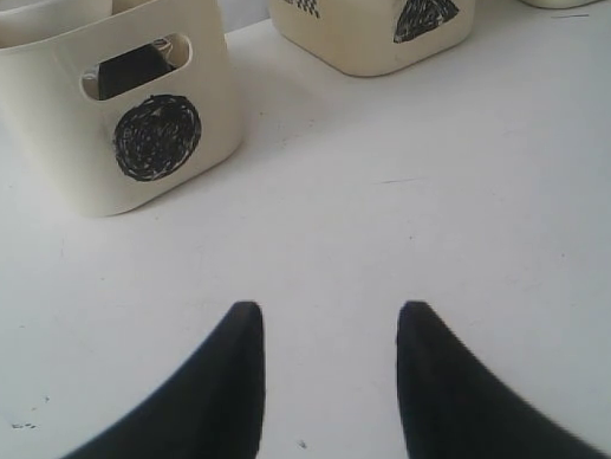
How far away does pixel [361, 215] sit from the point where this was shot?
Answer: Around 39.1 cm.
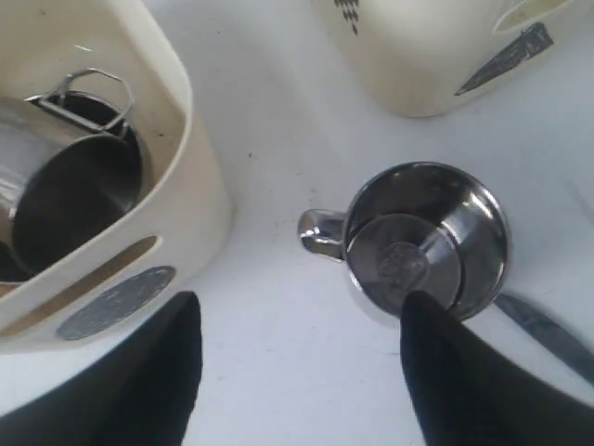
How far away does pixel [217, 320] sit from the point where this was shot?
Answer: Around 29.8 cm.
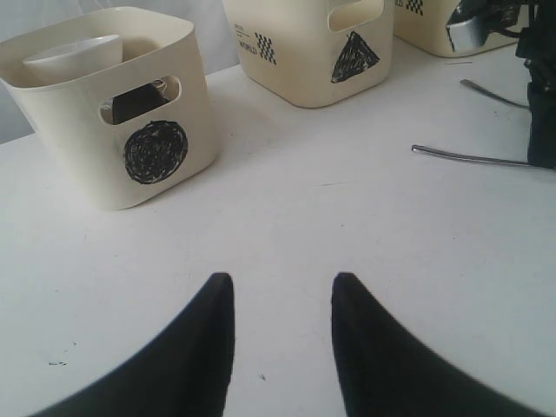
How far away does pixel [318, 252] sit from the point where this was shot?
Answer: Around 34.5 cm.
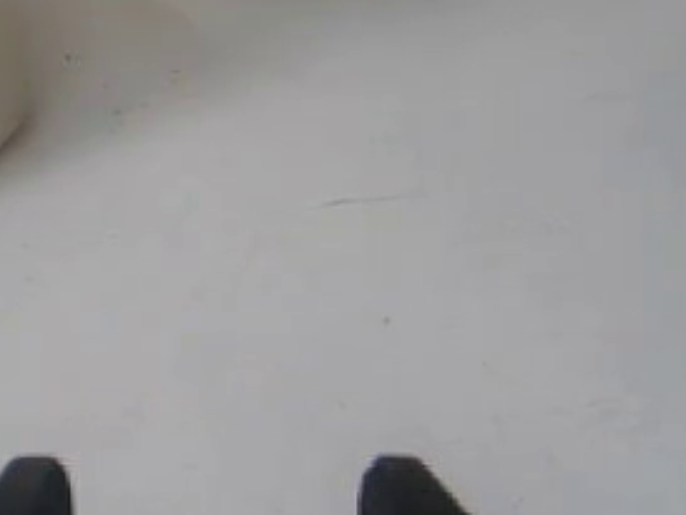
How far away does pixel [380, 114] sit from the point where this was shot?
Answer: Around 45.9 cm.
